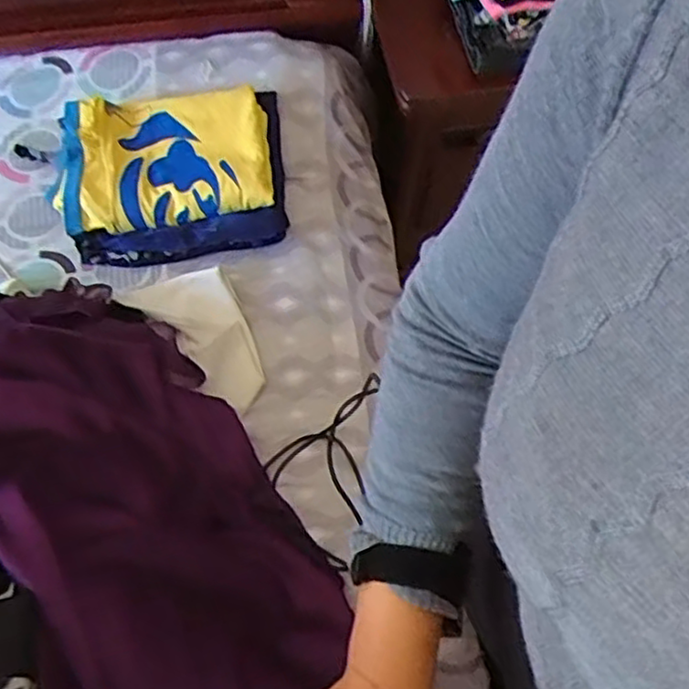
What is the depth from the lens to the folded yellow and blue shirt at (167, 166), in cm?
93.7
